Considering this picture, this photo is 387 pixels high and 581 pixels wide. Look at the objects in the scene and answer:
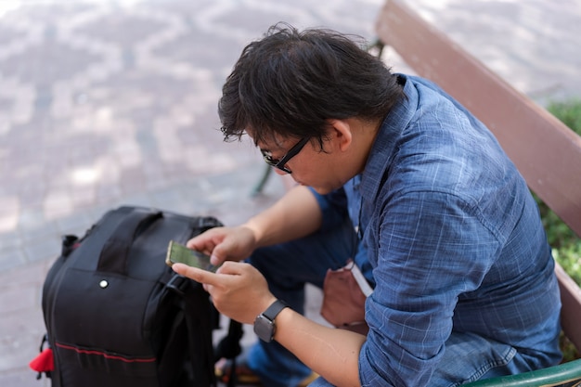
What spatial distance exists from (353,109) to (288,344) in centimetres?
60

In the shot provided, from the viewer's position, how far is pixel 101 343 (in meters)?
1.47

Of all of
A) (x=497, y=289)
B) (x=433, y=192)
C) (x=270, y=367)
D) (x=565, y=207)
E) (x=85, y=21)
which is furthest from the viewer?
(x=85, y=21)

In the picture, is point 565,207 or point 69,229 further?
point 69,229

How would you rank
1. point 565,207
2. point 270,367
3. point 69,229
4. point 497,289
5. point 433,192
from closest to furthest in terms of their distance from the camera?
point 433,192 → point 497,289 → point 565,207 → point 270,367 → point 69,229

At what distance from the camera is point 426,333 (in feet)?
3.67

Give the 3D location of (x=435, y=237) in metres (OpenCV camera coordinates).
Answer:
(0.29, 0.09, 1.09)

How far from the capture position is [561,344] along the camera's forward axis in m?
1.84

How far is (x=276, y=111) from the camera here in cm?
113

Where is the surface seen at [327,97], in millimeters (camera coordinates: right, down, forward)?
(76, -197, 1139)

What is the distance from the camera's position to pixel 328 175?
1.31 metres

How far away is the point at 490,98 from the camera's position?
1.95 metres

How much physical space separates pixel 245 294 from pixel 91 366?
0.50 m

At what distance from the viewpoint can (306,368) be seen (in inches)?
79.9

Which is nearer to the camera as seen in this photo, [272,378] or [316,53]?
[316,53]

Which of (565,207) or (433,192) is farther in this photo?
(565,207)

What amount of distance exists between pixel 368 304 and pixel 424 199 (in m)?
0.28

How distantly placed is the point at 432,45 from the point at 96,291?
1.62m

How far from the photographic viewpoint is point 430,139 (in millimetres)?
1191

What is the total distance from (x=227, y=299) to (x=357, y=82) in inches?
24.9

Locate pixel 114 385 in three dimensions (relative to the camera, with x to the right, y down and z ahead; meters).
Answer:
(-0.49, 0.54, 1.55)

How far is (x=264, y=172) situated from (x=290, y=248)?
4.34ft

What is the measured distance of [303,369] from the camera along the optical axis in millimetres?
2012
